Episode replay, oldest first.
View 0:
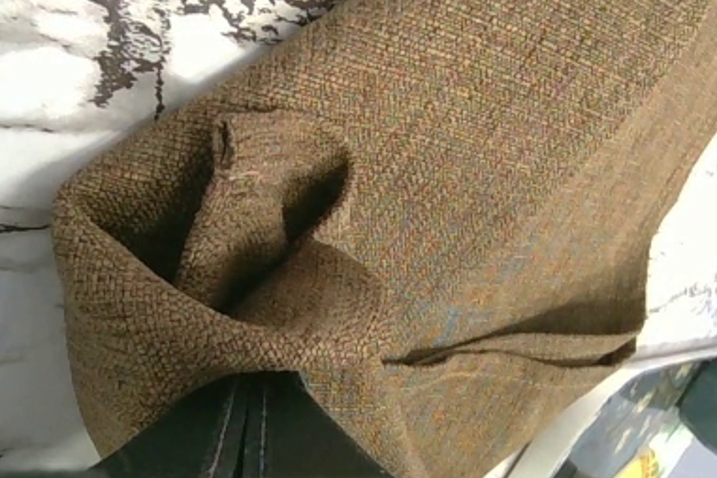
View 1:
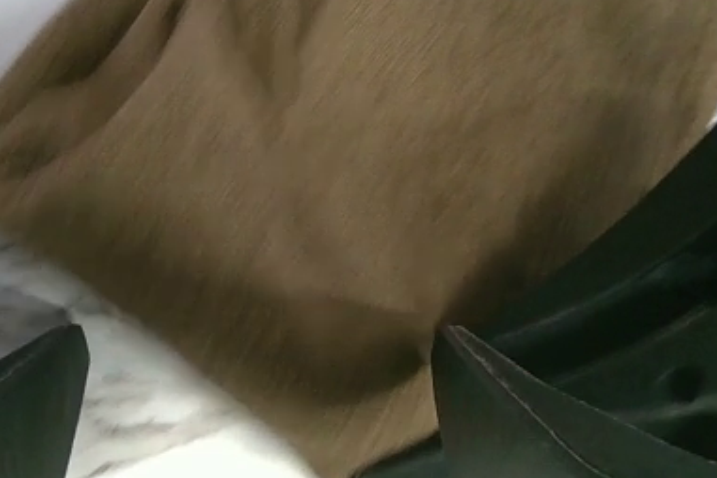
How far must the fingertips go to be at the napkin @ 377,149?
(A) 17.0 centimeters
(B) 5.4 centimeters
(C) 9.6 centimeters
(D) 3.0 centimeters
(B)
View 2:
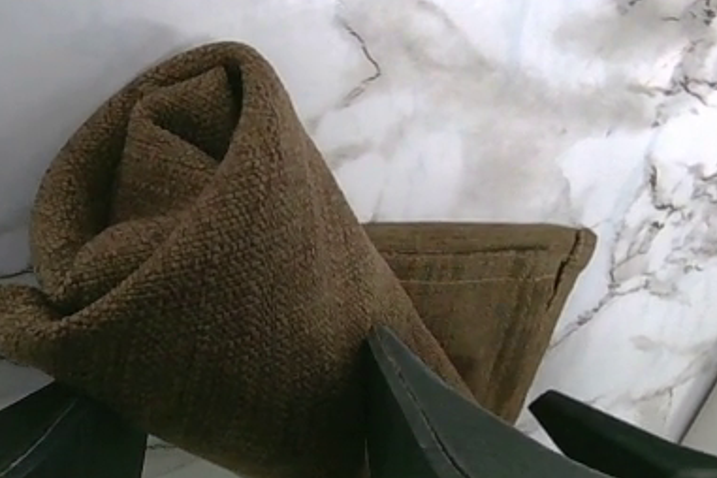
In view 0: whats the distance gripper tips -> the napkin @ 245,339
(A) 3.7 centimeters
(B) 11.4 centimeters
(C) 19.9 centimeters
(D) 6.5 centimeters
(A)
